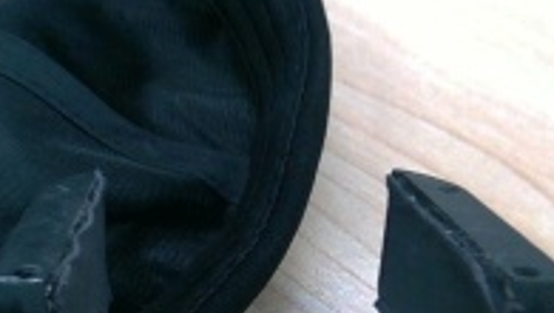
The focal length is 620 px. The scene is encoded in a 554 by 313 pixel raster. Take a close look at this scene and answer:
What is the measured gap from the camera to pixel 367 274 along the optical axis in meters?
0.15

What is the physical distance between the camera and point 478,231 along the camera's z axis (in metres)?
0.08

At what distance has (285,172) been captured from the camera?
10.7cm

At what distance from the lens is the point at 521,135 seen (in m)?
0.17

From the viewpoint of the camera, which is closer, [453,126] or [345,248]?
[345,248]

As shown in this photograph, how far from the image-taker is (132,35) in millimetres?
170

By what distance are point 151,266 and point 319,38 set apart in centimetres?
5.9

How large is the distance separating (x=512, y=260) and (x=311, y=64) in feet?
0.20

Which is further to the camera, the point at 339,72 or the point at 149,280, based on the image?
the point at 339,72

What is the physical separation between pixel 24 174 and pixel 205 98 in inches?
2.33

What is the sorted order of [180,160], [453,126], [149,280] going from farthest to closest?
[453,126], [180,160], [149,280]

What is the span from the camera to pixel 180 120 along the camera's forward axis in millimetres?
159

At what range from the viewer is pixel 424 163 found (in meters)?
0.16

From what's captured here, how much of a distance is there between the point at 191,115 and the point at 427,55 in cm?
7.3

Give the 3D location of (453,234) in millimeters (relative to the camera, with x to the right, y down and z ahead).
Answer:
(23, 10, 85)

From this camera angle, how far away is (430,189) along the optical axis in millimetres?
96

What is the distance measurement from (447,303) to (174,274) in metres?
0.06

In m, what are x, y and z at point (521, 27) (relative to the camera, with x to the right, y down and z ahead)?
(0.071, -0.038, 0.194)

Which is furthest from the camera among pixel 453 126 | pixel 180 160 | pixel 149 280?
pixel 453 126

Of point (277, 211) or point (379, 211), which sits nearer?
point (277, 211)

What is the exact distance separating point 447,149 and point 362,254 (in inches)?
1.54

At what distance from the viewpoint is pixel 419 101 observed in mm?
176

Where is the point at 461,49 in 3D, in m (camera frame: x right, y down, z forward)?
(0.052, -0.031, 0.188)
